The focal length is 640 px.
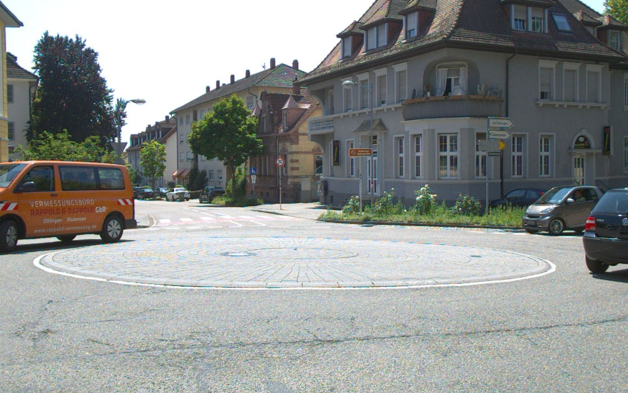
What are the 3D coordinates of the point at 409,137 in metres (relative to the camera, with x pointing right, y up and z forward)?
(5.00, 2.97, 33.45)

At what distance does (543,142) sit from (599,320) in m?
32.9

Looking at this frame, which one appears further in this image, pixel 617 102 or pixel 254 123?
pixel 254 123

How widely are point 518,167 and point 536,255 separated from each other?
2170 centimetres

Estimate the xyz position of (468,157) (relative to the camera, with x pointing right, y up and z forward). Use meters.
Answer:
(7.62, 1.82, 31.46)

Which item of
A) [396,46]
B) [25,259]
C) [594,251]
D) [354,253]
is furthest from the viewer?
[396,46]

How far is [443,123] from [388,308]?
25.5m

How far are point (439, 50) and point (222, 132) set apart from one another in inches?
1051

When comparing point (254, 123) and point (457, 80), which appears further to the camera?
point (254, 123)

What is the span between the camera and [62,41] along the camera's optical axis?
5426 cm

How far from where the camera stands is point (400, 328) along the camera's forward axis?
6.46m

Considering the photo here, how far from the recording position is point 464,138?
31485 mm

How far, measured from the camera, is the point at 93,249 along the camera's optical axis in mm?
13853

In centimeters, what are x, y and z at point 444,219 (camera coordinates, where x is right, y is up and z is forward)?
(482, -79, 2374)

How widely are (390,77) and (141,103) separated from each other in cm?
1377

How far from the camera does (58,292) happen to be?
8394mm

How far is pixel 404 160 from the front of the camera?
35.7m

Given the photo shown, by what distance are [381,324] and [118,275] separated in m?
4.68

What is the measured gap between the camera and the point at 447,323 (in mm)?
6692

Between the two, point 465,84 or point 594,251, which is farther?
point 465,84

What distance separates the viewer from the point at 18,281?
30.7 ft

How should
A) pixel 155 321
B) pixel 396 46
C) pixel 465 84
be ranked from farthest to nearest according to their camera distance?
pixel 396 46
pixel 465 84
pixel 155 321

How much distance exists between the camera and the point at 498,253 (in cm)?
1383
